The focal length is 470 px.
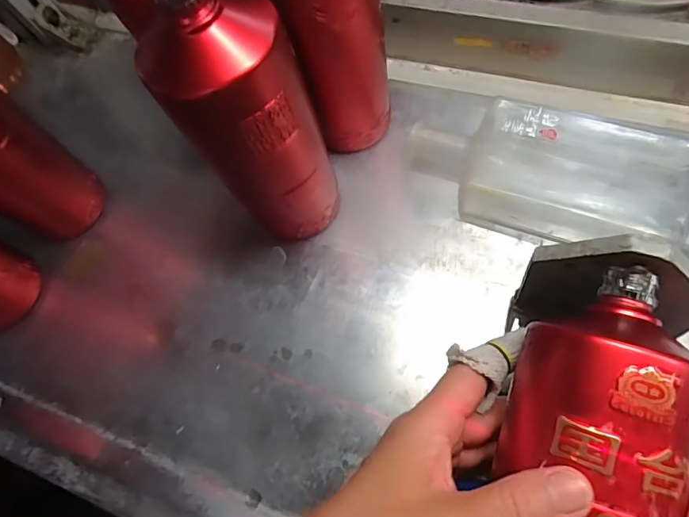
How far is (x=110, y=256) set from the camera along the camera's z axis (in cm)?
45.1

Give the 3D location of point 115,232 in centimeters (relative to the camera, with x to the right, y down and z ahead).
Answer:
(-21.6, -2.5, 46.4)

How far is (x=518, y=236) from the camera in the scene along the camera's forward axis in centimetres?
37.1

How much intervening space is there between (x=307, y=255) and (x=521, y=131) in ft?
0.65

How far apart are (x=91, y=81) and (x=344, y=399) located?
1.609 feet

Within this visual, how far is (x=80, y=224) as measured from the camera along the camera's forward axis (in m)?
0.47

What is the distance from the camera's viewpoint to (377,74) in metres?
0.37

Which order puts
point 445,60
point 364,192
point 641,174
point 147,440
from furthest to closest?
point 445,60 → point 364,192 → point 147,440 → point 641,174

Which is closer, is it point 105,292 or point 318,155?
point 318,155

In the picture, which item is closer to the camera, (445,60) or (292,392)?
(292,392)

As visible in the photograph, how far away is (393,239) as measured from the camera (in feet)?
1.31

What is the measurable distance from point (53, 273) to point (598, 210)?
1.538ft

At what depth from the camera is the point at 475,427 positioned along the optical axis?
24.6 cm

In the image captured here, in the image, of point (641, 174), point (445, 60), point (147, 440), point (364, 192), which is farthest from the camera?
point (445, 60)

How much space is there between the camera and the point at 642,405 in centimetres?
18.5

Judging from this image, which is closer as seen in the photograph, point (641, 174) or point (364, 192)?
point (641, 174)

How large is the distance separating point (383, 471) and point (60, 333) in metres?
0.33

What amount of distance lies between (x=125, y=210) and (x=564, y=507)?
0.45m

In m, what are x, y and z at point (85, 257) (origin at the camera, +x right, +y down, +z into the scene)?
(-0.238, -0.001, 0.453)

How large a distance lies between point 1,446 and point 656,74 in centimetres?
62.5

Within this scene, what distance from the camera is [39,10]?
57.4 cm

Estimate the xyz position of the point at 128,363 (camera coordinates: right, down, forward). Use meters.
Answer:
(-0.175, 0.086, 0.398)

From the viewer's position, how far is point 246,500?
0.34 meters
